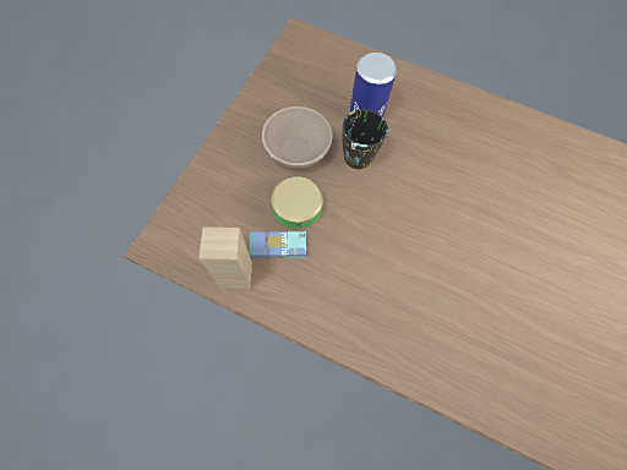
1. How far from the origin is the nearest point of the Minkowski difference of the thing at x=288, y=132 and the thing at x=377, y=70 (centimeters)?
6.0
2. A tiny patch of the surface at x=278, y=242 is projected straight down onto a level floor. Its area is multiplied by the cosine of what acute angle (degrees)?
0
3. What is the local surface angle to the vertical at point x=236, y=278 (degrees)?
0
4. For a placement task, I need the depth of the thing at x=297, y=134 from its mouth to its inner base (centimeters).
4.3
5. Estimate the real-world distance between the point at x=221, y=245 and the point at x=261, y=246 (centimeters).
14.2
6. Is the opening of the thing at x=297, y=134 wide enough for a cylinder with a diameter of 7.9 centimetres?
yes
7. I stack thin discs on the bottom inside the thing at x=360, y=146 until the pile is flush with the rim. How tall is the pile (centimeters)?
8.4
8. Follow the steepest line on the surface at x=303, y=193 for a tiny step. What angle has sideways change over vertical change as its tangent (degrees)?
90
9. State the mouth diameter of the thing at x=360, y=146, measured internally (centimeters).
6.8
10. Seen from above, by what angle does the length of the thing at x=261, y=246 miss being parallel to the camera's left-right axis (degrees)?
2
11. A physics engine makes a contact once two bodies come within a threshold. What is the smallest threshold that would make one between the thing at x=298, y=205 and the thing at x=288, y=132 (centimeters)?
1.5
